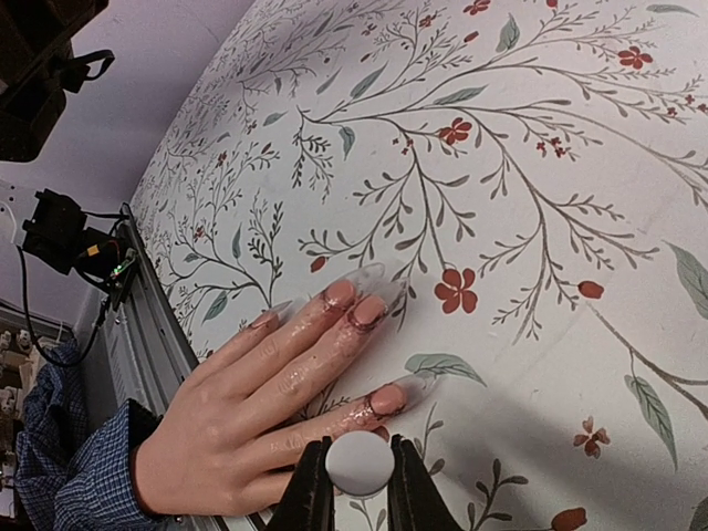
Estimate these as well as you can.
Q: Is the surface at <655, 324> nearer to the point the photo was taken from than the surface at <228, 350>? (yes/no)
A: Yes
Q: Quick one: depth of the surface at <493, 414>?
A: 10.8 cm
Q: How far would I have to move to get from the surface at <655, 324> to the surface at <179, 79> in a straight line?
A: 77.0 cm
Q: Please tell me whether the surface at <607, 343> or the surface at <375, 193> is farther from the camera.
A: The surface at <375, 193>
